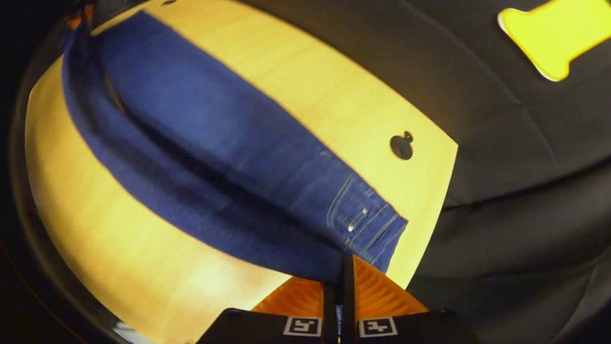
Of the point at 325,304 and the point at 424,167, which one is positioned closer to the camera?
the point at 325,304

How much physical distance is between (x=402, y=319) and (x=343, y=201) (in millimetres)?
233

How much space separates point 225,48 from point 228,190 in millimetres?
334

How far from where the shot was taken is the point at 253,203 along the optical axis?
10.37 inches

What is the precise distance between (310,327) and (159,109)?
0.35m

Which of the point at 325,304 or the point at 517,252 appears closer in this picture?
the point at 325,304

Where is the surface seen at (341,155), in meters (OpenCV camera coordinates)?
(0.055, -0.030, 0.336)

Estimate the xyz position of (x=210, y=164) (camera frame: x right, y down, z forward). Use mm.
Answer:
(-123, -9, 269)

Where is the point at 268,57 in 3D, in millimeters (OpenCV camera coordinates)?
(-82, -252, 382)

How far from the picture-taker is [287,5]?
336 millimetres

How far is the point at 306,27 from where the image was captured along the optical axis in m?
0.38

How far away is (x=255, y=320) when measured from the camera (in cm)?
6.9

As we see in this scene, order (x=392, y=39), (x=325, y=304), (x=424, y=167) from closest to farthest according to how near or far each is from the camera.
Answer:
(x=325, y=304)
(x=392, y=39)
(x=424, y=167)

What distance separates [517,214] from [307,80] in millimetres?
586

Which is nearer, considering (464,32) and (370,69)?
(464,32)

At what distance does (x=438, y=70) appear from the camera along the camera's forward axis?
0.29m

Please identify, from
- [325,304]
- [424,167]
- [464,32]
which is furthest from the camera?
[424,167]

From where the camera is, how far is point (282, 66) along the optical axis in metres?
0.38

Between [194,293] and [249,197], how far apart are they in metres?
0.16

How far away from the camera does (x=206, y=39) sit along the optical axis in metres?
0.37

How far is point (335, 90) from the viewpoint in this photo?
1.262 ft

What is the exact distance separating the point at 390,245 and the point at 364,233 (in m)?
0.05

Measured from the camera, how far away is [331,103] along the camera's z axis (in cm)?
37.1
